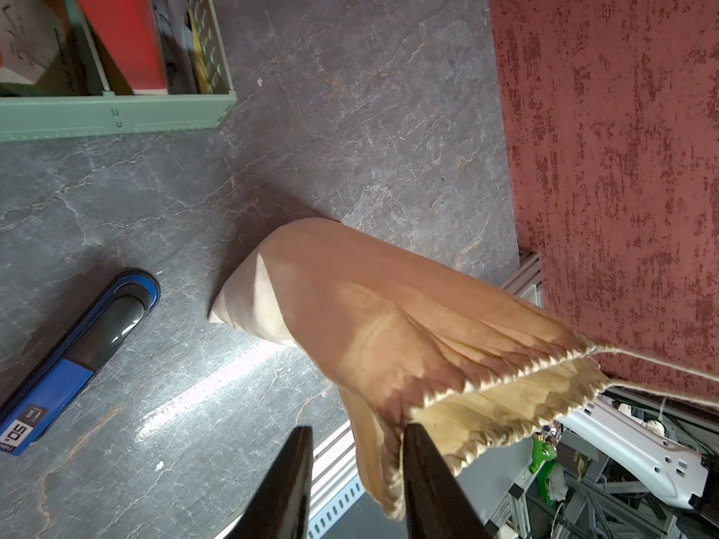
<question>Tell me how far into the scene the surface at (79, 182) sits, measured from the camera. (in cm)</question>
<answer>I'd say 25.9 cm.</answer>
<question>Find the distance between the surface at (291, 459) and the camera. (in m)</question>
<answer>0.078 m or so.</answer>
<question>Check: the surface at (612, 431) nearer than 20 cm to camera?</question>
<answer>No.</answer>
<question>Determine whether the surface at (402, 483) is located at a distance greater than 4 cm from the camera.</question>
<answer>Yes.</answer>
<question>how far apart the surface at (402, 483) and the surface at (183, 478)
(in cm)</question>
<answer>My estimate is 35.5 cm.</answer>
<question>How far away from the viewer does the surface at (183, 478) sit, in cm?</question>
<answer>The depth is 33.6 cm.</answer>
